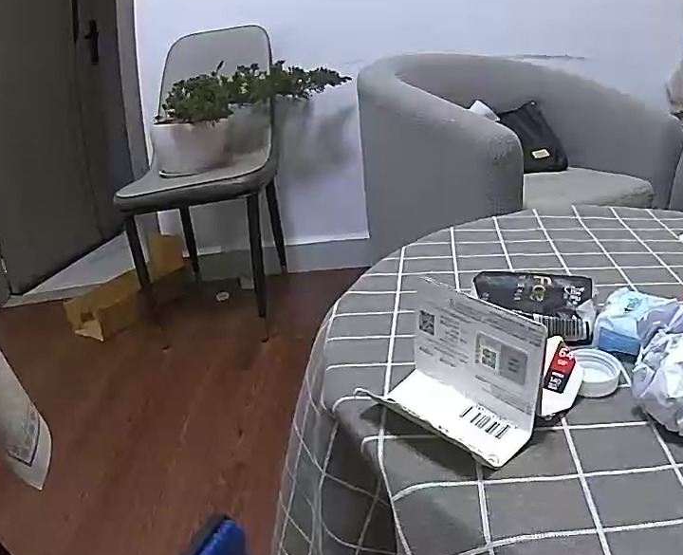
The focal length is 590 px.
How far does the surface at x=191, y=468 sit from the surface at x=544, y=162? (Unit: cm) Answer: It comes to 112.9 cm.
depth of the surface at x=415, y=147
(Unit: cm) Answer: That's 117.8 cm.
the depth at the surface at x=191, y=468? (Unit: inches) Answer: I'd say 42.1 in.
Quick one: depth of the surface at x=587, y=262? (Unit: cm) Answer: I'd estimate 41.6 cm.
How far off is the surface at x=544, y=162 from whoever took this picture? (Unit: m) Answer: About 1.454 m from the camera.
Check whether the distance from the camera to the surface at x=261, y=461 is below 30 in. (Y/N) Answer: N
